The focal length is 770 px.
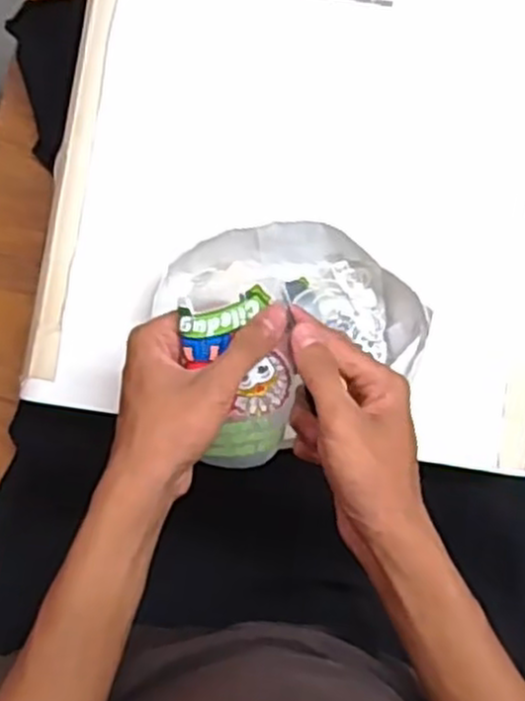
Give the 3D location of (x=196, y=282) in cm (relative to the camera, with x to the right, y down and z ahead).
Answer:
(-5.2, -5.0, 60.8)

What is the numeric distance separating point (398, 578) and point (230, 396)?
0.14m

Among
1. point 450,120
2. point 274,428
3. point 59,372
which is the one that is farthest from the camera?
point 450,120

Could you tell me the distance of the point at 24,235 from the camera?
30.77 inches

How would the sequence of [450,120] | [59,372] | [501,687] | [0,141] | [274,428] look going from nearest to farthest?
[501,687] → [274,428] → [59,372] → [450,120] → [0,141]

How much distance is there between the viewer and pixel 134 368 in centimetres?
45.2

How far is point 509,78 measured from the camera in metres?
0.66

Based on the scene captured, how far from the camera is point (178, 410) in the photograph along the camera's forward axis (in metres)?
0.44

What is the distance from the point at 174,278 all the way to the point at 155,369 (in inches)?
6.87

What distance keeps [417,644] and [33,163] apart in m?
0.61

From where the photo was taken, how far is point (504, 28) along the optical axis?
668mm

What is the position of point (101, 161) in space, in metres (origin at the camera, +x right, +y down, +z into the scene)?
(-0.128, -0.146, 0.637)

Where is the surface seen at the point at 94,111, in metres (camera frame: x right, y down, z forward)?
(-0.134, -0.185, 0.645)

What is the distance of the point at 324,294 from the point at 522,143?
20.6cm

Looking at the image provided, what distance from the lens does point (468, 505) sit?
27.05 inches

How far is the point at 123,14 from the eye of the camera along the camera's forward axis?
0.66 metres

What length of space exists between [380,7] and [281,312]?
34.1 centimetres

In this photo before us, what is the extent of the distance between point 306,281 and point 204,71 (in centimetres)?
19.7

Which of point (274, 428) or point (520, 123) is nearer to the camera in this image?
point (274, 428)

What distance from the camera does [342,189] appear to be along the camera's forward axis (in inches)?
25.72

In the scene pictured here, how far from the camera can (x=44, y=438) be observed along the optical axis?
0.71 metres

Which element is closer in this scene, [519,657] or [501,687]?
[501,687]

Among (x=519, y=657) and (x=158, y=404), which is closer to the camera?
(x=158, y=404)
